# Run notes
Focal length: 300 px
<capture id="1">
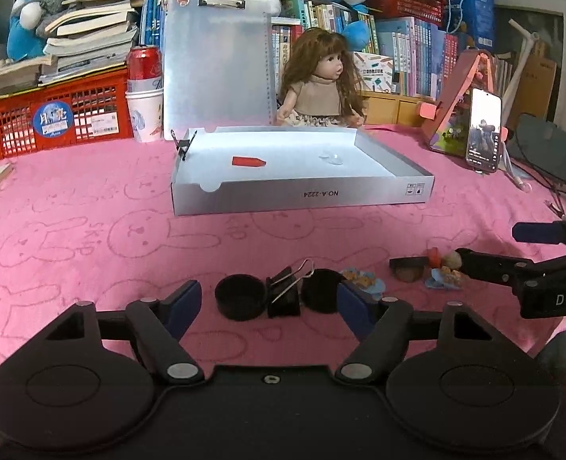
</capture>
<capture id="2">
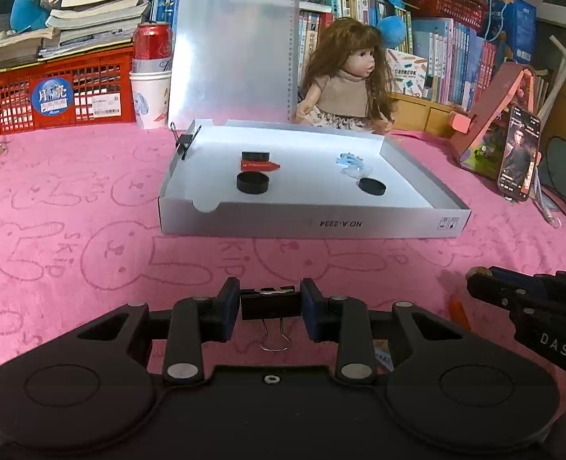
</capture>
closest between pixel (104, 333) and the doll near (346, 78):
Pixel (104, 333)
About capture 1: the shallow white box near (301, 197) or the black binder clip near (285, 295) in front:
The black binder clip
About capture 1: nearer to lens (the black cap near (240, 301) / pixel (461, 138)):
The black cap near (240, 301)
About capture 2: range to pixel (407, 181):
38.6 centimetres
